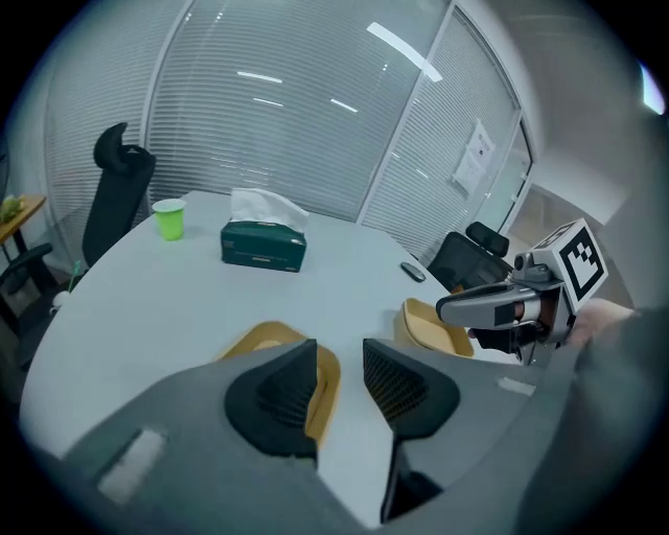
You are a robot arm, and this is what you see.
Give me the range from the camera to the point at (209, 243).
Roughly 0.294 m
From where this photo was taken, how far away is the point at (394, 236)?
Roughly 0.971 m
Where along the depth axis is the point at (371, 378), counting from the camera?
Roughly 0.083 m
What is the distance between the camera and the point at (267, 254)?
Roughly 0.281 m
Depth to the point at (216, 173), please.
Roughly 0.498 m
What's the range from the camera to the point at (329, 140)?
Roughly 0.557 m
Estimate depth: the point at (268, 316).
Roughly 0.223 m
